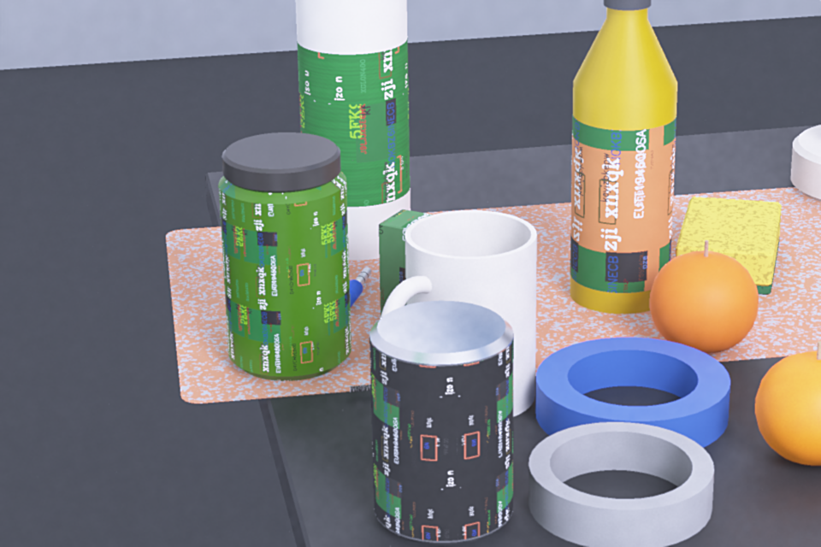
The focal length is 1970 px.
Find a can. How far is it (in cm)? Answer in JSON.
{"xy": [442, 421], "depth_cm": 98.8}
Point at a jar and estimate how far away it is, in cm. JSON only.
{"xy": [286, 255], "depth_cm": 116.5}
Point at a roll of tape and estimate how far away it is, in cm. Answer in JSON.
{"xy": [634, 369], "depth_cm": 118.6}
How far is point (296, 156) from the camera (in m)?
1.169
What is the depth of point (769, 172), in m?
1.535
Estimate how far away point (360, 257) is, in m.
1.380
